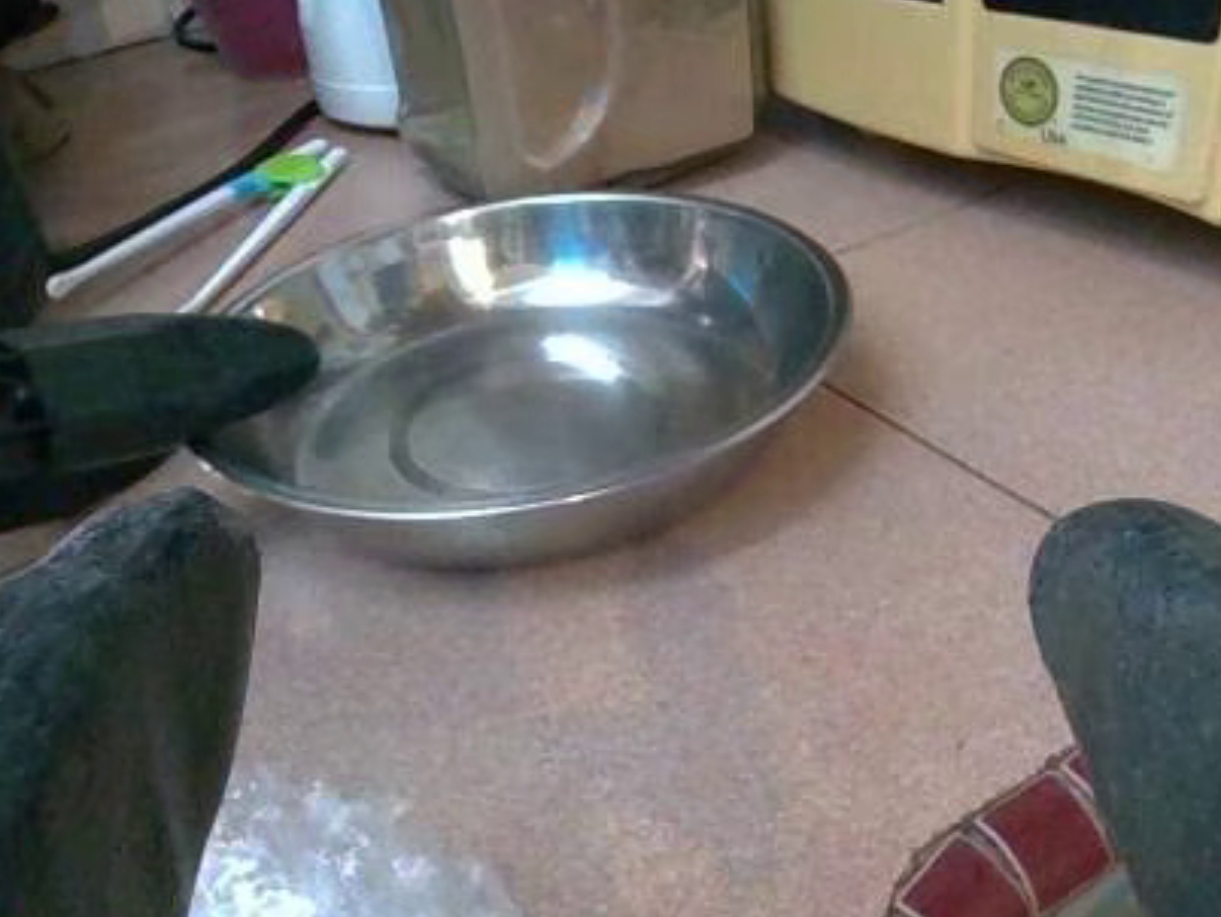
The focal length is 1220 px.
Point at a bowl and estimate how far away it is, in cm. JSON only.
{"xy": [551, 371], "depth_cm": 33.3}
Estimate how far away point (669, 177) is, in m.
0.437
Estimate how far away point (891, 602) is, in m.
0.247
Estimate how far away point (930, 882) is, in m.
0.193
